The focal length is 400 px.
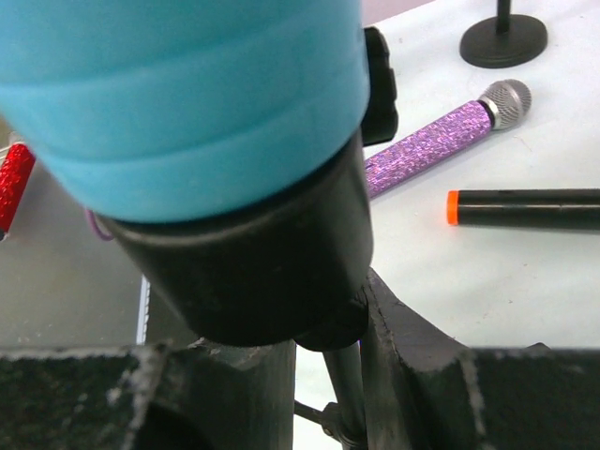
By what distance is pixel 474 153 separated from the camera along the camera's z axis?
426 mm

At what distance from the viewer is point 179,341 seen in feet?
1.298

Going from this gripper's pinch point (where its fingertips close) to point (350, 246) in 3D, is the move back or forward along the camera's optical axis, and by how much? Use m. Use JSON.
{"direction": "back", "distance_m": 0.076}

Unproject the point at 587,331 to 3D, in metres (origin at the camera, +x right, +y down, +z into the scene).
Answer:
(0.215, 0.080, 0.283)

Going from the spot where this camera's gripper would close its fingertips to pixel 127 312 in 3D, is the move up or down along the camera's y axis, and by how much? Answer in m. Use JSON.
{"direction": "down", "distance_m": 0.077}

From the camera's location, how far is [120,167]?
5.3cm

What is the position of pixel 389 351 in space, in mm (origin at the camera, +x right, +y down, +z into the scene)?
(16, 23, 72)

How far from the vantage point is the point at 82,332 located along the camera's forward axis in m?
0.451

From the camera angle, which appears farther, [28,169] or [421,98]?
[28,169]

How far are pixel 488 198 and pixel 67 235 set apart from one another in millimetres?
537

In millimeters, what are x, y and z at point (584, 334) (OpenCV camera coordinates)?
(213, 82, 283)

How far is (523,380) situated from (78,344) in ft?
1.622

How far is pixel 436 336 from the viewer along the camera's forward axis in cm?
8.4

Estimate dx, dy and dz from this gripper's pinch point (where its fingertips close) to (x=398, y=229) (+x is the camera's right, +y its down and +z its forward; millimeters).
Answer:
(88, -14, 249)

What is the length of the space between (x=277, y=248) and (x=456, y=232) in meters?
0.345

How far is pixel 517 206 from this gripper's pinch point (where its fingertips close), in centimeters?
25.9

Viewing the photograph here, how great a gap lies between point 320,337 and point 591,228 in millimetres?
315

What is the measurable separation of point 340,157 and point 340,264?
0.020 metres

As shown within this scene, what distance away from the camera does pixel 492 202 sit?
346 millimetres

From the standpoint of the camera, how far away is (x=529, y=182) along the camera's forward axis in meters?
0.380

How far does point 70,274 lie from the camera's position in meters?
0.519

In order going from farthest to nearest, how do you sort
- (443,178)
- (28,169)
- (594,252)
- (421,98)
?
(28,169) > (421,98) > (443,178) > (594,252)

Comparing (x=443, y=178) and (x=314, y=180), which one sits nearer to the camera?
(x=314, y=180)

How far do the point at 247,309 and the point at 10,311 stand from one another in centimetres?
56.4

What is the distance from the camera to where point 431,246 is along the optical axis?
373 millimetres

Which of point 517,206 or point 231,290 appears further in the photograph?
point 517,206

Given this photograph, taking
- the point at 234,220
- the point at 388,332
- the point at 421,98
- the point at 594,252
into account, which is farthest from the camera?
the point at 421,98
